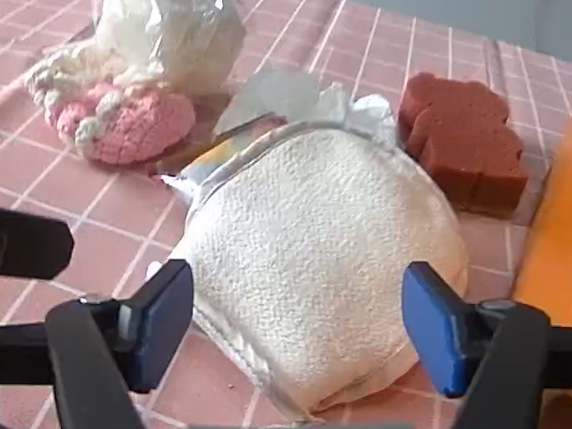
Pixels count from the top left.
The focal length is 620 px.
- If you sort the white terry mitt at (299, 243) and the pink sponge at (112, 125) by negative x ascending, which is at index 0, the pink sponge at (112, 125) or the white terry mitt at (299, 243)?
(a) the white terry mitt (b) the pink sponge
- a
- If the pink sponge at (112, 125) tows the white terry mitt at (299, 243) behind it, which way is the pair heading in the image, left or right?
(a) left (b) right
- a
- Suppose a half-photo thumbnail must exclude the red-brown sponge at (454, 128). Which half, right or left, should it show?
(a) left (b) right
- a
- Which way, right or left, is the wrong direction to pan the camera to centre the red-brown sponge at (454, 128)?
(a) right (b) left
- b
